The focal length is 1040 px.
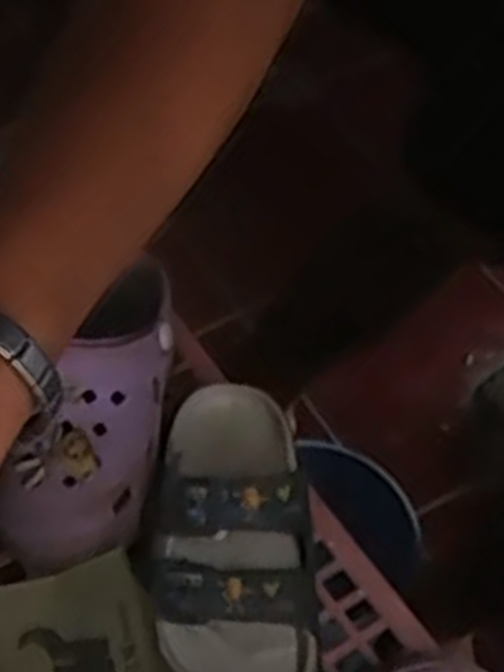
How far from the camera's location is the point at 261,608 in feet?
1.694

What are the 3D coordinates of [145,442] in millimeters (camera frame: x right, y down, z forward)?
(-60, 59, 574)

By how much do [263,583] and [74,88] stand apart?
301 mm

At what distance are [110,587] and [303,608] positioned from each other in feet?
0.317

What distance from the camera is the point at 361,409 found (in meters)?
1.225

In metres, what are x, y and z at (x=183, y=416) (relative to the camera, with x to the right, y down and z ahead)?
(-0.040, 0.046, 0.601)

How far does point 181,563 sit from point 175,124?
0.951 feet

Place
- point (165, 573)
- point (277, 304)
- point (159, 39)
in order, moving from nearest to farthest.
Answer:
point (159, 39)
point (165, 573)
point (277, 304)

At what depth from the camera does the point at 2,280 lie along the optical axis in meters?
0.248

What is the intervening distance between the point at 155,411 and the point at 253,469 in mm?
62

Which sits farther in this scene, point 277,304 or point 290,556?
point 277,304

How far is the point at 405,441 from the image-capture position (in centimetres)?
122.1

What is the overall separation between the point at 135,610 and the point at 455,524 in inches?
28.25

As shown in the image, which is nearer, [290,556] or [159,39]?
[159,39]

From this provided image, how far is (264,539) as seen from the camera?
55.5 cm

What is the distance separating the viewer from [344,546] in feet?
1.914

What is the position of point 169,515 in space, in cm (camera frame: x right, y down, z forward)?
(-4.3, 9.2, 53.8)

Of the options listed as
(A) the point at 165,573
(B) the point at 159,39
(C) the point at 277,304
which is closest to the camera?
(B) the point at 159,39

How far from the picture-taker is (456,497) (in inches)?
47.26

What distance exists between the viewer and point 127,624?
0.522 metres

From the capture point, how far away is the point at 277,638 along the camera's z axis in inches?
21.03

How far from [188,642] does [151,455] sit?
0.336ft
